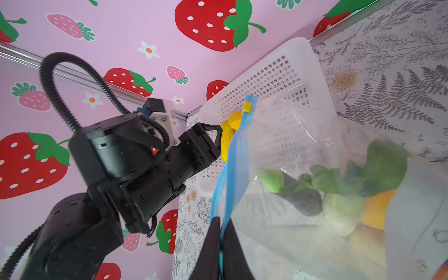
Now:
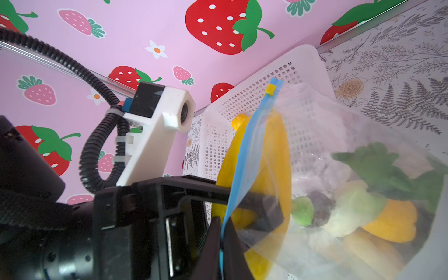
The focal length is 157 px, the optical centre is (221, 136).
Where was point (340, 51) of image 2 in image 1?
[333, 43]
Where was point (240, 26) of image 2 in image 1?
[231, 22]
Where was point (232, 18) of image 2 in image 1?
[222, 14]
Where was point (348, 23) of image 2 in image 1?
[340, 14]
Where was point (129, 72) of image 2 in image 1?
[123, 74]
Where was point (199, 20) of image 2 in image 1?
[188, 18]
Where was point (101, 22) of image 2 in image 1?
[91, 26]
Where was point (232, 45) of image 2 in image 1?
[223, 41]
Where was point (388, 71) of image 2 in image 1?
[381, 62]
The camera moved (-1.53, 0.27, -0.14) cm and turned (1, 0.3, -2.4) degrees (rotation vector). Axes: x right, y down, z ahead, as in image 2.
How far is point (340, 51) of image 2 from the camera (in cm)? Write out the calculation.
In image 1: (333, 43)
Lens distortion: small, but non-square pixels can throw off triangulation
Depth ≈ 35.8 cm
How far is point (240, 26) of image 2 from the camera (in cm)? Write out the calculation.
In image 1: (231, 22)
Lens distortion: small, but non-square pixels can throw off triangulation
Depth ≈ 39.6 cm
